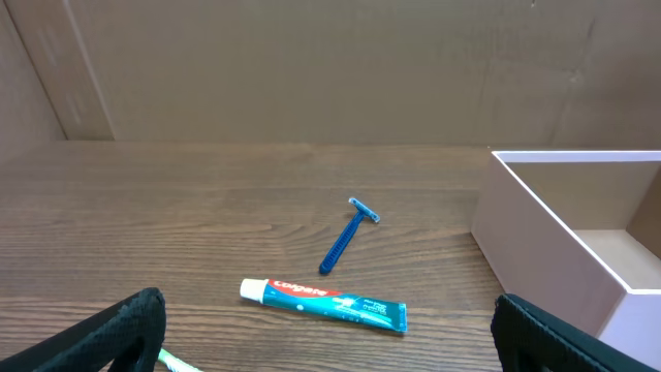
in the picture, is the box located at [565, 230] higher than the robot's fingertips yes
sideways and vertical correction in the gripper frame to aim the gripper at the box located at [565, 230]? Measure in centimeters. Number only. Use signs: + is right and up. (16, -6)
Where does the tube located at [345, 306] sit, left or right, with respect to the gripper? right
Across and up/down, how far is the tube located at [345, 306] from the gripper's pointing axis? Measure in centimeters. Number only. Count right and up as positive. (1, -14)
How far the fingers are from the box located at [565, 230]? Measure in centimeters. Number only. 21
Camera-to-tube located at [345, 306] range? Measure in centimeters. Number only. 28
